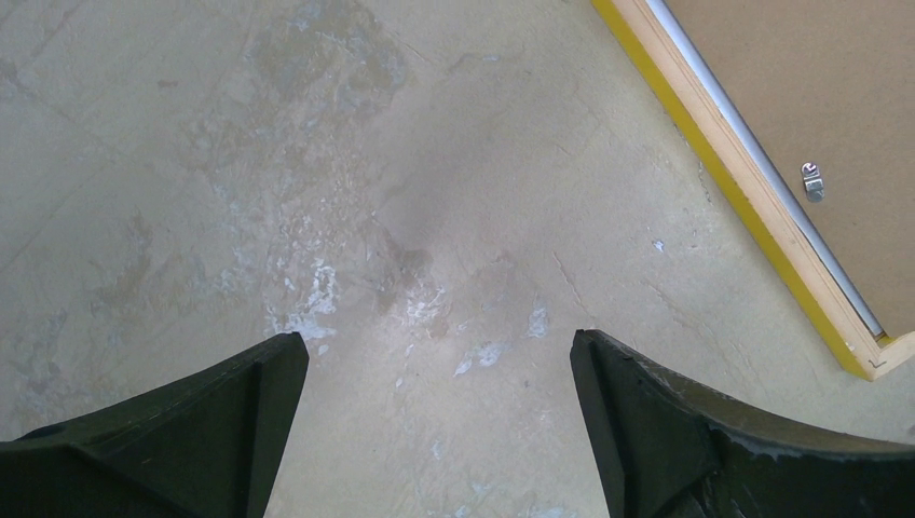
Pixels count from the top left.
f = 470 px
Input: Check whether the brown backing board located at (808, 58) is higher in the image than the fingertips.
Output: Yes.
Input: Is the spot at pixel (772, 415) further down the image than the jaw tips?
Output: Yes.
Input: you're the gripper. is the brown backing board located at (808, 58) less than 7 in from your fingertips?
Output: No.
